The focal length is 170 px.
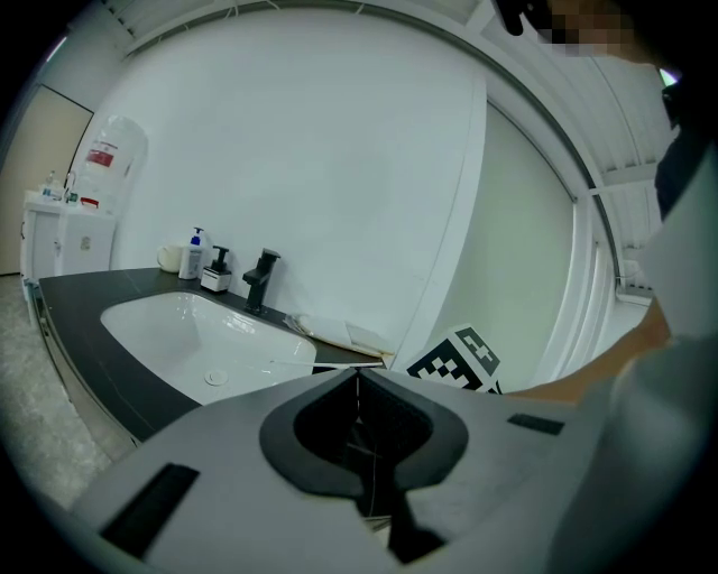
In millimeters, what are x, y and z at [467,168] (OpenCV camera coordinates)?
(461, -494, 560)

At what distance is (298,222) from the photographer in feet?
1.663

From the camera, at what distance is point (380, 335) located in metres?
0.585

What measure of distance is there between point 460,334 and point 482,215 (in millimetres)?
847

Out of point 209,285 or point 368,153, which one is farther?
point 368,153

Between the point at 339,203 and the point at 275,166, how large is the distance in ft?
0.866

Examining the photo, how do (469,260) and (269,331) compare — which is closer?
(269,331)

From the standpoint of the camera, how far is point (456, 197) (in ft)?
1.859

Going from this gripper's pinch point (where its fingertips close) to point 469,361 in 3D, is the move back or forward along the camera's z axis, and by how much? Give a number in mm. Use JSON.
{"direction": "forward", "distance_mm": 20}

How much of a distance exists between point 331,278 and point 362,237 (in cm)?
16.9

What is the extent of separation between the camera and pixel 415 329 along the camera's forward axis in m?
0.602

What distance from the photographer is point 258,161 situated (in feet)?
1.514

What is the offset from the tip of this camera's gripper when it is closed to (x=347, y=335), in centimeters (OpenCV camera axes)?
(-4.0, 9.3, 36.5)

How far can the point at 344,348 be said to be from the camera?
0.456 meters

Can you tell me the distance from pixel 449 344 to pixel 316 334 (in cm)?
37.3

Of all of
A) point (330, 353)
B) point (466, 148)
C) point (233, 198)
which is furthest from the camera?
point (466, 148)

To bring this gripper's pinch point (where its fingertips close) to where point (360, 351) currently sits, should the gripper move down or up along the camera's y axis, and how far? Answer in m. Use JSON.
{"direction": "down", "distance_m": 0.136}

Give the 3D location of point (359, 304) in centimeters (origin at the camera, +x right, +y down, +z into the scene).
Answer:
(0.4, 6.5, 56.2)

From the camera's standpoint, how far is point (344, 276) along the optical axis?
545 mm

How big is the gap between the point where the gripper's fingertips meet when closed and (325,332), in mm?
378

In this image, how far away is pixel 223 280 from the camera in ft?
1.519

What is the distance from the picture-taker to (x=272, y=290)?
520 mm

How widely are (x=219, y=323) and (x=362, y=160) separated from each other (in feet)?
2.268

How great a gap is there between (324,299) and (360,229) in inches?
10.20

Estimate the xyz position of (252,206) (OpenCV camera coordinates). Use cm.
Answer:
(-34.9, -26.0, 48.0)

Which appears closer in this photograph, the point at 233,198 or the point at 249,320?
the point at 249,320

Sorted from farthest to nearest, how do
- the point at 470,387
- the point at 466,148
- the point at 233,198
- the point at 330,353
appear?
1. the point at 466,148
2. the point at 233,198
3. the point at 330,353
4. the point at 470,387
